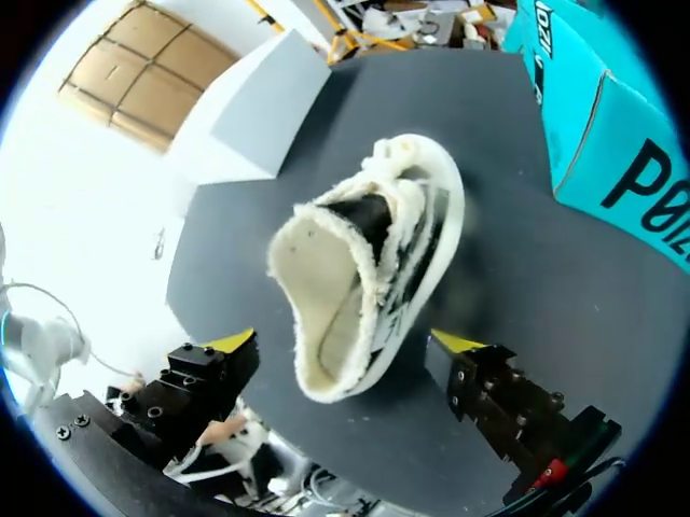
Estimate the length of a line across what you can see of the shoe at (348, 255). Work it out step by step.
Real size ≈ 12.6 cm
Opposite edges: (287, 219), (426, 301)
Apparent size = √((426 - 287)² + (301 - 219)²) = 161 px
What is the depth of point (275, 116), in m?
0.315
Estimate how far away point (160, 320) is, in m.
1.175
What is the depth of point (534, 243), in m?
0.154
